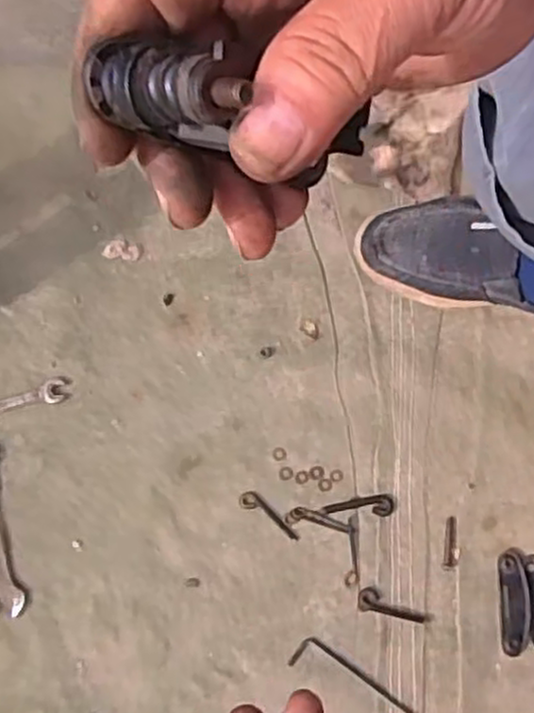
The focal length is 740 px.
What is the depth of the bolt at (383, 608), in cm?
64.8
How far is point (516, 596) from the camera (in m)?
0.649
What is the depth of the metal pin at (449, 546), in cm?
66.4
